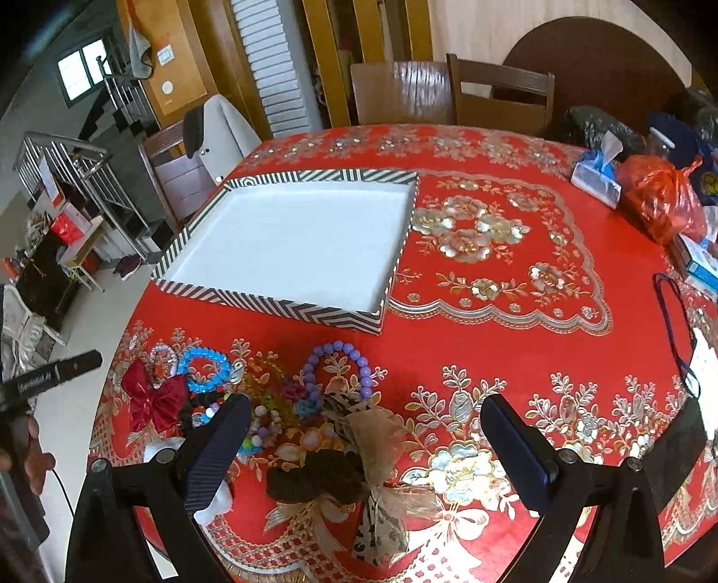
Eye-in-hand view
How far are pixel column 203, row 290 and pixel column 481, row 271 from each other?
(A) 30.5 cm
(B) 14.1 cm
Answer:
(A) 30.5 cm
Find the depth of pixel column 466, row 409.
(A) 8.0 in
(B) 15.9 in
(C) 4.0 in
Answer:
(A) 8.0 in
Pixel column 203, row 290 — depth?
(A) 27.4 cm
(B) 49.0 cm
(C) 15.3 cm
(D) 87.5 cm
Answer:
(A) 27.4 cm
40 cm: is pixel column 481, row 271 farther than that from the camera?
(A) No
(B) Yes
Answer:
(A) No
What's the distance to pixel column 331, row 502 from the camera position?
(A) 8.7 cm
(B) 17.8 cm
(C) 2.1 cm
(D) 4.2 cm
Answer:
(B) 17.8 cm
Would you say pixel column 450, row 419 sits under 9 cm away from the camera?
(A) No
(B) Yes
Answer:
(A) No
